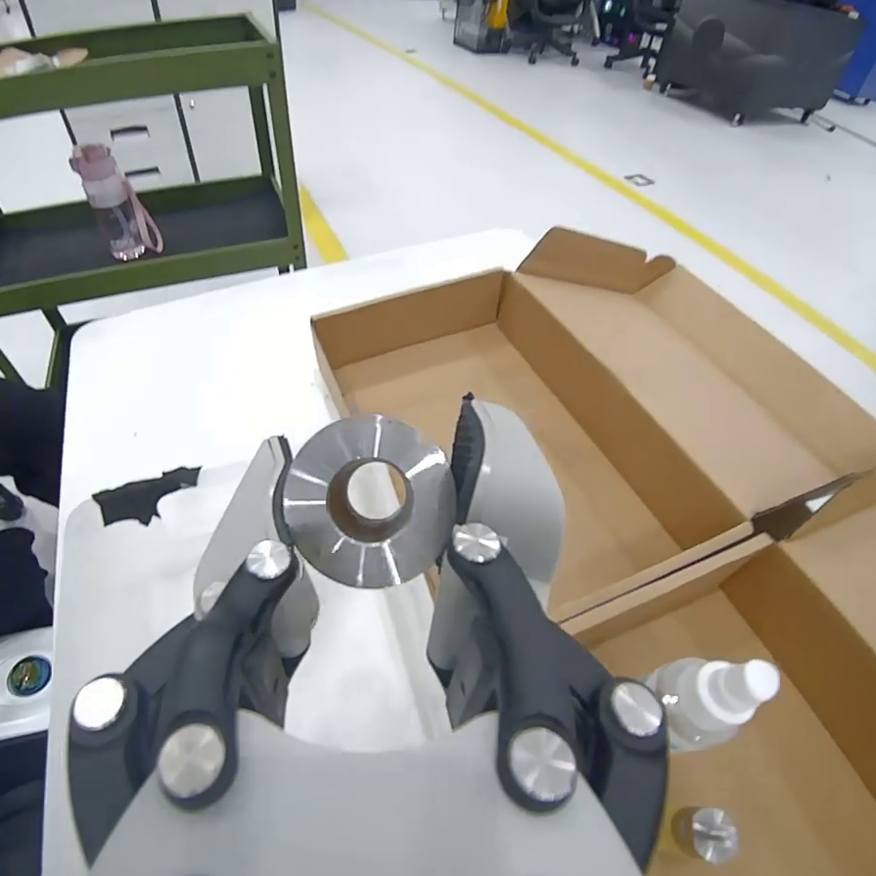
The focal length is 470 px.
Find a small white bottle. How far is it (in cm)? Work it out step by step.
Location: (703, 696)
Edge pixels: (703, 658), (735, 735)
Apparent span = √((735 - 703)² + (735 - 658)²) = 83 px
Real span ≈ 3.5 cm
Depth = focal length · real span / apparent span = 470 · 3.5 / 83 = 19.8 cm
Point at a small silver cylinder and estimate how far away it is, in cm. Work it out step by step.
Location: (707, 833)
Edge pixels: (703, 806), (703, 860)
Apparent span = 860 - 806 = 54 px
Real span ≈ 2.4 cm
Depth = focal length · real span / apparent span = 470 · 2.4 / 54 = 20.9 cm
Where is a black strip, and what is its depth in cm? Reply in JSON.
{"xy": [145, 494], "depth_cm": 28.8}
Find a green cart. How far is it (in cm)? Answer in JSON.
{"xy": [78, 82], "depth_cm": 63.3}
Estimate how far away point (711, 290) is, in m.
0.506
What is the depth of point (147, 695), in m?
0.071
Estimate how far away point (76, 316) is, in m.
1.252
